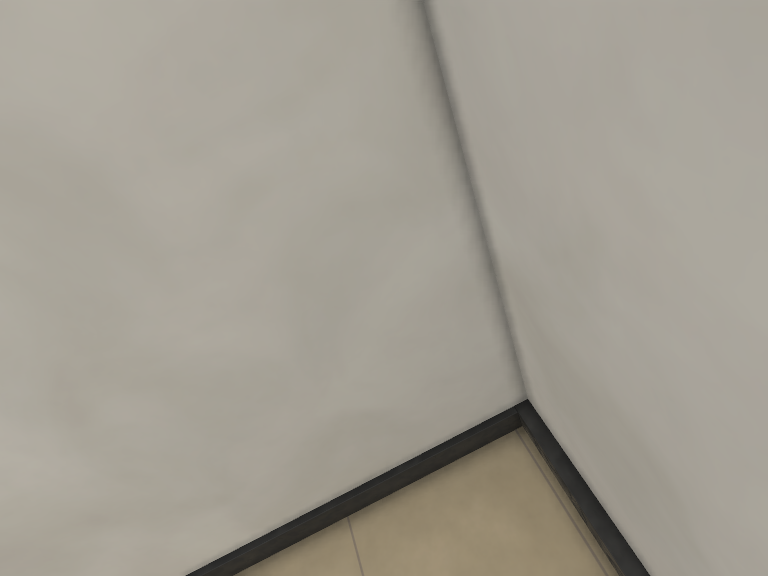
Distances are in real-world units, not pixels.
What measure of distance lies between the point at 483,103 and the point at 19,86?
1.602 feet

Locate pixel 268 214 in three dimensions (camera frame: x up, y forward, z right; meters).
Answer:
(0.103, 0.651, -0.161)

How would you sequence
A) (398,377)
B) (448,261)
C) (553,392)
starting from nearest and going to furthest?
(448,261)
(553,392)
(398,377)

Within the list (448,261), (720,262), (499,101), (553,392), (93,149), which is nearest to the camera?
(720,262)

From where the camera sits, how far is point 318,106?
0.583 m

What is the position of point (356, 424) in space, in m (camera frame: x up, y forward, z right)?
(-0.300, 1.023, -0.060)

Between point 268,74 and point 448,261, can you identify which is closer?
point 268,74

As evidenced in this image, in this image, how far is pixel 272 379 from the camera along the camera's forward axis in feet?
2.802

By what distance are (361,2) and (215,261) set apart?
38.6 cm

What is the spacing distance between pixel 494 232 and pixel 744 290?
46.4cm

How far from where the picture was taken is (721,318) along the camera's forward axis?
1.044ft

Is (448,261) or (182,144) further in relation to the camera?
(448,261)

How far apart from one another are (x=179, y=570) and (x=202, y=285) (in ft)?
2.922

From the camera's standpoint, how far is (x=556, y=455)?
107.3 cm

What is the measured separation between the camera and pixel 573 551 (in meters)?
1.008

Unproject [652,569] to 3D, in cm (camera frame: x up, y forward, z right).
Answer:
(-50.6, 83.7, 48.3)

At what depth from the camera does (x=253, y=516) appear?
1120 mm

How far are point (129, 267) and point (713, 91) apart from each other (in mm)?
654

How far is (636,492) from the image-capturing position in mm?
700

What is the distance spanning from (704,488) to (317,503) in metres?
0.926

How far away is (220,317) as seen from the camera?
73.3 centimetres

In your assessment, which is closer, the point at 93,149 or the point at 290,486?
the point at 93,149

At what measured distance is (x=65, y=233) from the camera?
58.1cm
